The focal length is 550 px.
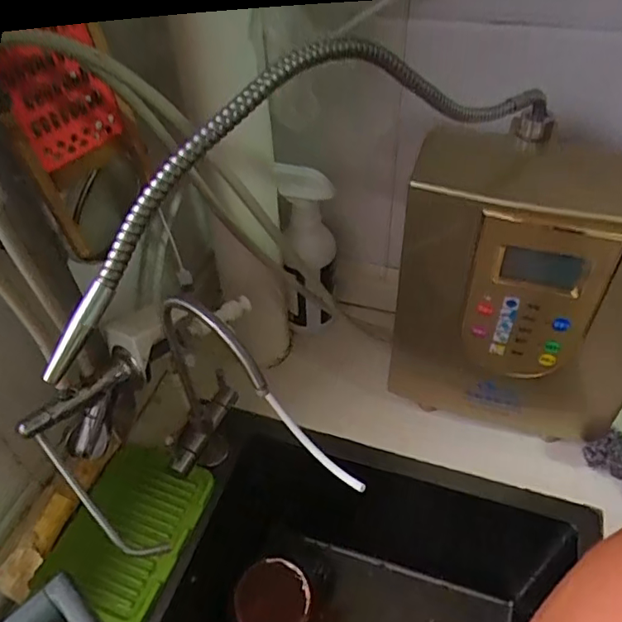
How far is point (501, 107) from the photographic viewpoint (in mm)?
425

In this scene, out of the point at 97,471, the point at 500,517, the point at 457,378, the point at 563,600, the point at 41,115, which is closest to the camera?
the point at 563,600

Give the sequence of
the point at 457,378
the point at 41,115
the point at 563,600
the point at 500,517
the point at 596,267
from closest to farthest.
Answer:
the point at 563,600, the point at 41,115, the point at 596,267, the point at 500,517, the point at 457,378

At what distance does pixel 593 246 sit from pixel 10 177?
413mm

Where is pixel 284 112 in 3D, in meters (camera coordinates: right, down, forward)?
(-0.024, -0.178, 0.489)

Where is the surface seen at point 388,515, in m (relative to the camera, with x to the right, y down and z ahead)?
(0.091, 0.241, 0.645)

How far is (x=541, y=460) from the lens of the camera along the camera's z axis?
0.598m

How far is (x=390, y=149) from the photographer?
56.0 centimetres

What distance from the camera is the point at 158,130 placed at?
420 millimetres

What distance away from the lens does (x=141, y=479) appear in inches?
23.16

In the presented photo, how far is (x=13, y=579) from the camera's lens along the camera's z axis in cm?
43.6

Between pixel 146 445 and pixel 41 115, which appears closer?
pixel 41 115

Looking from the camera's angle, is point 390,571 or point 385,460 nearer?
point 385,460

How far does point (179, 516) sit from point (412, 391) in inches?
11.56

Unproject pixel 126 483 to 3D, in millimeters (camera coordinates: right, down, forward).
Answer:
(-199, 186, 590)

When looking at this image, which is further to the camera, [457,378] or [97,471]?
[457,378]

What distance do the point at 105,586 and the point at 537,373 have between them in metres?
0.449

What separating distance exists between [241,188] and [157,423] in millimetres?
320

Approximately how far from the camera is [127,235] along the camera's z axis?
0.253 meters

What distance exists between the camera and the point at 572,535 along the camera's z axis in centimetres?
54.7

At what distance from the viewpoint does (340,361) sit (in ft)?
2.210

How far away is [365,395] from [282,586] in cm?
22.4

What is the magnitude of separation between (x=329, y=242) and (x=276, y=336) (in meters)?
0.131
